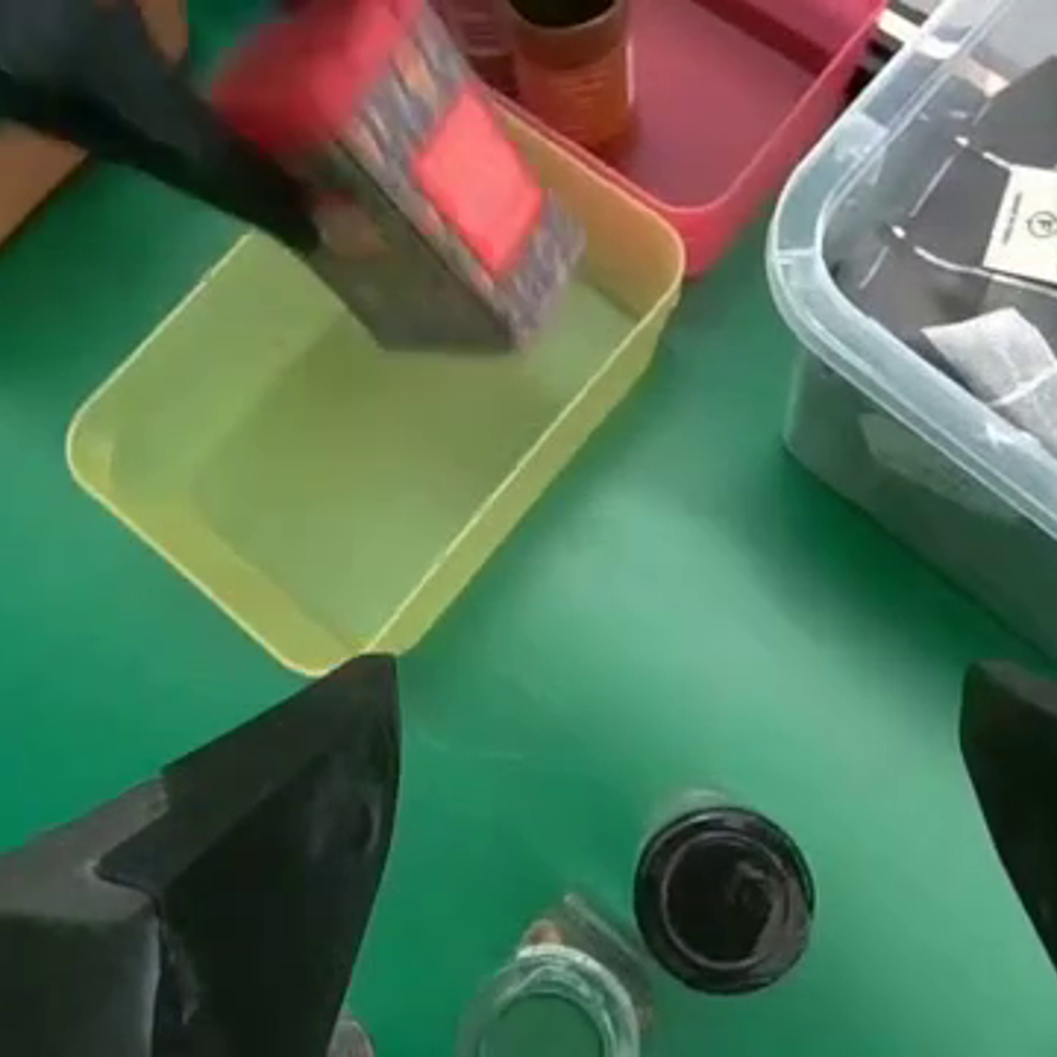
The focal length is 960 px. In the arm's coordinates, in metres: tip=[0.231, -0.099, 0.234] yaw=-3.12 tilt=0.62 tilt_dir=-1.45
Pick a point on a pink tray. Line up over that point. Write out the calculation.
Pink tray: pixel (747, 63)
Where the gripper would land: (680, 756)
Offset right in the picture ≈ 0.033 m
Offset up in the picture ≈ 0.281 m
Picture right, in the arm's axes = (cos(yaw), sin(yaw)) = (cos(-3.12), sin(-3.12)) = (-1.000, -0.022)
Picture up, in the arm's axes = (-sin(yaw), cos(yaw)) = (0.022, -1.000)
Move = offset right · picture right + offset up · picture up = 0.033 · (-1.000, -0.022) + 0.281 · (0.022, -1.000) = (-0.027, -0.282) m
Target = tip + move = (0.231, -0.099) + (-0.027, -0.282) = (0.204, -0.381) m
Distance to move = √((-0.027)² + (-0.282)²) = 0.283 m
Already lined up (within 0.02 m)? 0.283 ≥ 0.02, so no
